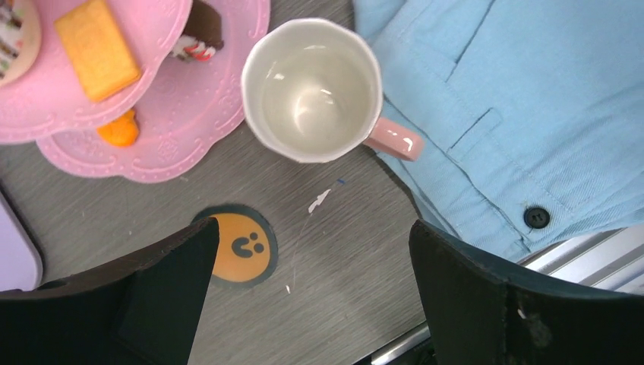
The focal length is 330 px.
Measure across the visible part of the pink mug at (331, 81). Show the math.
True size ≈ 7.8 cm
Opposite edges: (330, 22), (334, 160)
Size in the image = √((334 - 330)² + (160 - 22)²) = 138 px
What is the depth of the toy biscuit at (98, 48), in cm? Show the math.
True size ≈ 3.5 cm
Opposite edges: (70, 63), (123, 36)
Size in the image = √((123 - 70)² + (63 - 36)²) = 59 px
Distance from the camera = focal length × true size / size in the image = 330 × 3.5 / 59 = 19.6 cm
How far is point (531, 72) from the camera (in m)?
0.257
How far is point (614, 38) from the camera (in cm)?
24.3
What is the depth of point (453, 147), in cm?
26.3
